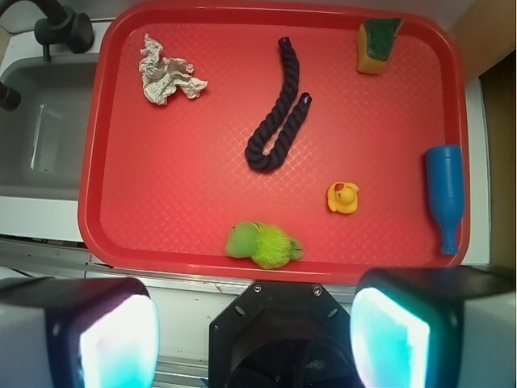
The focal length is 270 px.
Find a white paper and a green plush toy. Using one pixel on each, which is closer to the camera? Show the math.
White paper: pixel (166, 73), depth ≈ 28.6 cm
Green plush toy: pixel (263, 243), depth ≈ 25.4 cm
Comparison: 25.4 < 28.6
Closer: green plush toy
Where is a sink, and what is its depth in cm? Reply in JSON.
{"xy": [40, 146], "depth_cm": 31.0}
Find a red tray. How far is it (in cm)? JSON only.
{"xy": [121, 251], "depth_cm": 28.1}
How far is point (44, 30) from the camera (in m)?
0.282
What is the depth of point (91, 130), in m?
0.283
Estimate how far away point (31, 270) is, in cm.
29.6
